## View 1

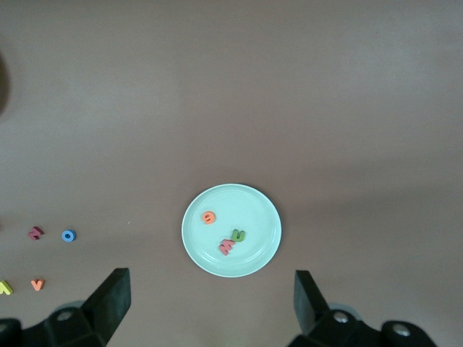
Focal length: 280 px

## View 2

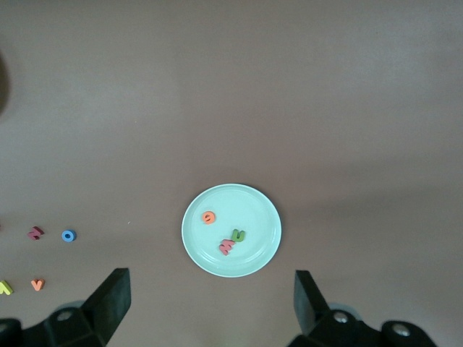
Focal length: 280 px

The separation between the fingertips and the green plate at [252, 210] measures 405 millimeters.
